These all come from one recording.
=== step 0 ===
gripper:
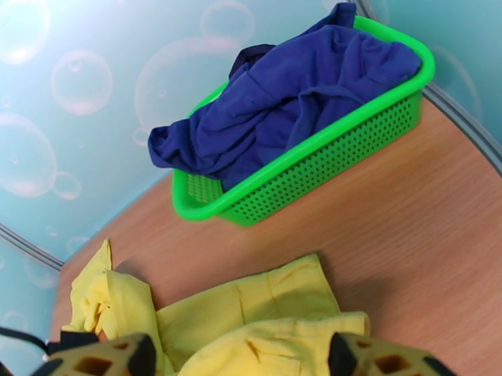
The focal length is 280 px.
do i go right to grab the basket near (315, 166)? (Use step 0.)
Yep.

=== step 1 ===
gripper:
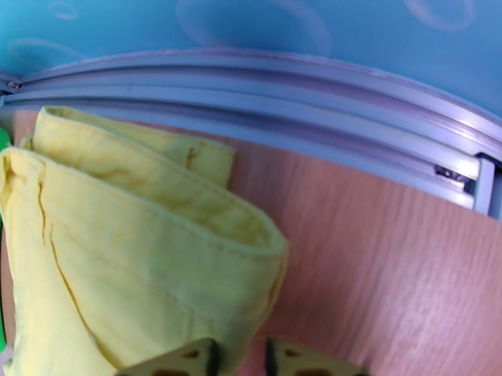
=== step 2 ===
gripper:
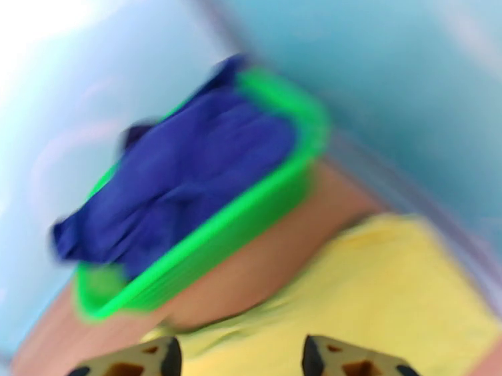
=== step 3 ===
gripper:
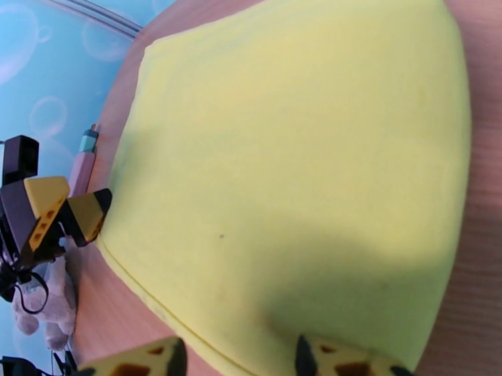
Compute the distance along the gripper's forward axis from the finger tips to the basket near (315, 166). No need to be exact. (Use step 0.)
That'd be 232 mm.

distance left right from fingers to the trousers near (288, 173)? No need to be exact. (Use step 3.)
Close to 21 mm to the right.

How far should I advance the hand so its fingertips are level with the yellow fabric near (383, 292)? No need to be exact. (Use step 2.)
110 mm from the fingertips.

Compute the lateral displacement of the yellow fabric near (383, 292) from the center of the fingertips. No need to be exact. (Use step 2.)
Roughly 127 mm to the right.

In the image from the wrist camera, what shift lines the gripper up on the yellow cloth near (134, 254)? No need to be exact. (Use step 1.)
About 48 mm to the left and 17 mm up.

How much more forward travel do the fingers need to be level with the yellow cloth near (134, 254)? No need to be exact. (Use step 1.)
32 mm or so.

